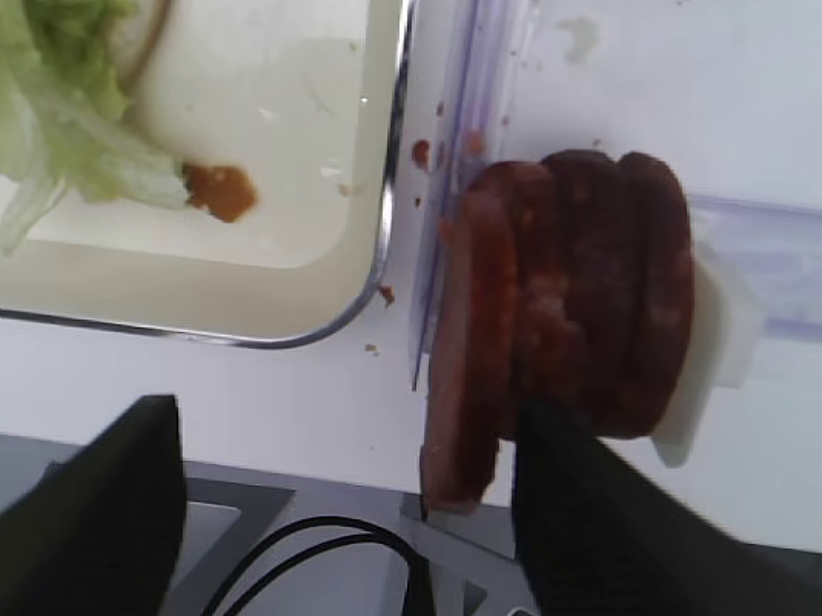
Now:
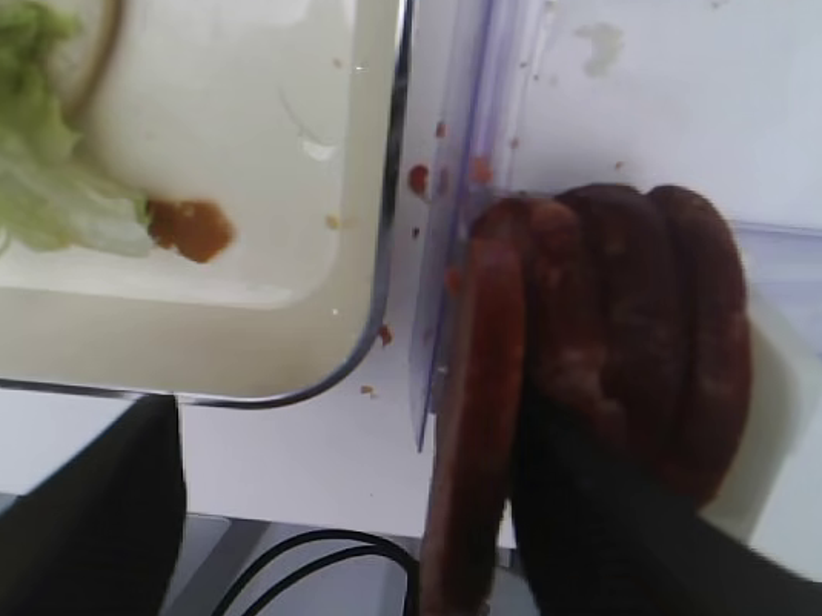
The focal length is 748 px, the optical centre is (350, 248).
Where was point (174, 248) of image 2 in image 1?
[205, 208]
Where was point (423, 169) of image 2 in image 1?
[425, 144]
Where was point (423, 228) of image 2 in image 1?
[424, 197]
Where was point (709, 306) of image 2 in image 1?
[657, 245]
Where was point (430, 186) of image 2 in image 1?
[431, 159]
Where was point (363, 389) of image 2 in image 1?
[367, 347]
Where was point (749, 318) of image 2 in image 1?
[692, 257]
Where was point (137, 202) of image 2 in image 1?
[176, 163]
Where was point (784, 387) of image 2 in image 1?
[718, 312]
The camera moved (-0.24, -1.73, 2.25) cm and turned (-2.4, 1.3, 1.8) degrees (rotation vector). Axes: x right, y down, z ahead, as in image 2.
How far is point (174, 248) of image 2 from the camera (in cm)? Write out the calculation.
In image 1: (205, 208)
Lens distortion: small
Without the rotation = (205, 208) rotated by (2.4, -1.3, -1.8) degrees = (185, 181)
Parallax in y = 181 - 248 = -67 px
Pixels from centre = 181 - 248 = -67 px
Depth = (focal length · move down - pixels from centre · move ahead) / parallax = (748 · (-1.73) - (-67) · 2.25) / (-67) = (-1294.04 - (-150.75)) / (-67) = -1143.29 / (-67) = 17.1 cm
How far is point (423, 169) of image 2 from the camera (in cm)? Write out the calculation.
In image 1: (425, 144)
Lens distortion: small
Without the rotation = (425, 144) rotated by (2.4, -1.3, -1.8) degrees = (405, 110)
Parallax in y = 110 - 169 = -59 px
Pixels from centre = 110 - 248 = -138 px
Depth = (focal length · move down - pixels from centre · move ahead) / parallax = (748 · (-1.73) - (-138) · 2.25) / (-59) = (-1294.04 - (-310.5)) / (-59) = -983.54 / (-59) = 16.7 cm
